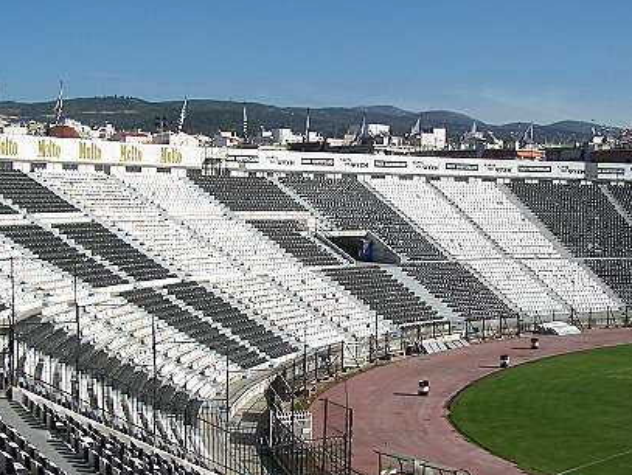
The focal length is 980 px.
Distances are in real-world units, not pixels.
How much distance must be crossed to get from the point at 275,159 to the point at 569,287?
82.3 feet

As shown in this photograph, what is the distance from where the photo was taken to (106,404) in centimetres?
3196

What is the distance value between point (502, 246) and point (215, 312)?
106 feet

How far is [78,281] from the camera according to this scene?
45485 mm

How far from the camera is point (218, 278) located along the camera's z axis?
5452 centimetres

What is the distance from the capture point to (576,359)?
2129 inches

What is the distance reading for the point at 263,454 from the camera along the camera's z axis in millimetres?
32043

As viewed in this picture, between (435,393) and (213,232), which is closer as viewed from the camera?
(435,393)

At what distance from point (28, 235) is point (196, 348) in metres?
11.3

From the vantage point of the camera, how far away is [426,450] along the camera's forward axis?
35.0 meters

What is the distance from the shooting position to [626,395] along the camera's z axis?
44177 millimetres

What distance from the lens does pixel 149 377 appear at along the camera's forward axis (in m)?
37.9

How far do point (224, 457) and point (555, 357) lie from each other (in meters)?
28.7

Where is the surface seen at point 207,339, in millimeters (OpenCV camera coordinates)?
(-5136, 4810, 46205)

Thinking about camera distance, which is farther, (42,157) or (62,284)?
(42,157)

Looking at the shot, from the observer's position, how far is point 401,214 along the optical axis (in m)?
75.8

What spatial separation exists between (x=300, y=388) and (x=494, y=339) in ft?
69.3

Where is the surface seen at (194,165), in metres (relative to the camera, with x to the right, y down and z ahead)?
(-9.07, -5.40, 73.75)

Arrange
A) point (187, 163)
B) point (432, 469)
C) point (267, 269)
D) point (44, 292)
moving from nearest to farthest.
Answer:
1. point (432, 469)
2. point (44, 292)
3. point (267, 269)
4. point (187, 163)

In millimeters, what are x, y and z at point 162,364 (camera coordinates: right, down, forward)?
(-6356, 5236, 40431)

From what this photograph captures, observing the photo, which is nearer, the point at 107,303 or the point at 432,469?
the point at 432,469

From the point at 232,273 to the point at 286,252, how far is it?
26.3 feet

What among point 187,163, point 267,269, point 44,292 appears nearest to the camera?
point 44,292
